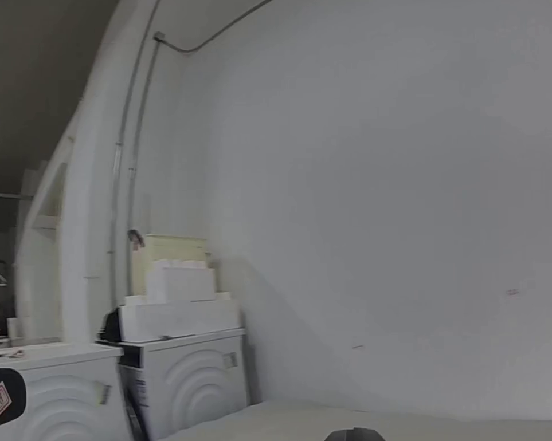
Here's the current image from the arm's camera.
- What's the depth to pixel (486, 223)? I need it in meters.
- Approx. 1.018 m.
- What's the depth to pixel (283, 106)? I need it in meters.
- Approx. 1.830 m.
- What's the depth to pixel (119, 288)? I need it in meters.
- Approx. 1.994 m.
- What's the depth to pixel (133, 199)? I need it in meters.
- Approx. 2.216 m.
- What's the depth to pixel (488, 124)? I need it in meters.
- Approx. 1.074 m.
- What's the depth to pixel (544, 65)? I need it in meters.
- Approx. 0.941 m.
